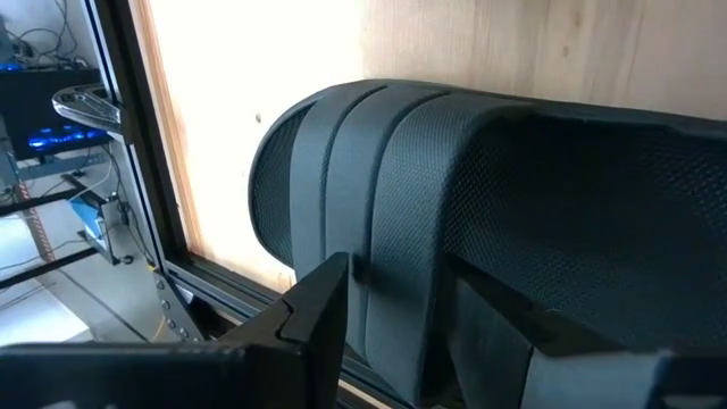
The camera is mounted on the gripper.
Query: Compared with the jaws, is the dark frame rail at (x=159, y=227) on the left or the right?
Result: My answer: left.
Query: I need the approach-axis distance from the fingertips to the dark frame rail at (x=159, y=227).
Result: 172 millimeters from the fingertips.
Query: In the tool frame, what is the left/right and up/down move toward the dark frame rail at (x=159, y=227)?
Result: It's 176 millimeters to the left and 60 millimeters down.
